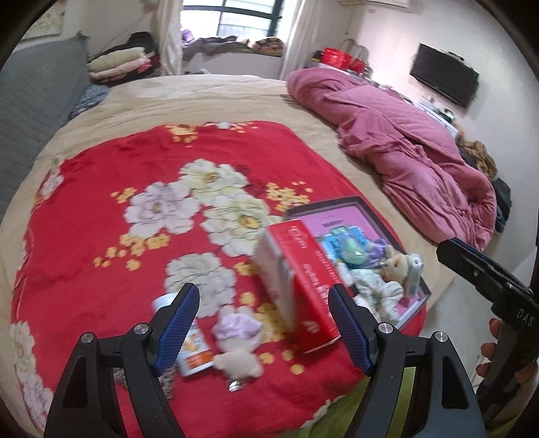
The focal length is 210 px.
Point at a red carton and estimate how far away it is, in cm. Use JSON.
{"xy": [298, 276], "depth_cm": 25.5}
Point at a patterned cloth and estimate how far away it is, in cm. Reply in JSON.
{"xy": [150, 212], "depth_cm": 37.8}
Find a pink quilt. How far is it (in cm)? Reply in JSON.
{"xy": [391, 143], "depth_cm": 55.5}
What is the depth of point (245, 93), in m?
1.025
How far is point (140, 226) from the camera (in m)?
0.351
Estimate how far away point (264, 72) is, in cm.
242.3
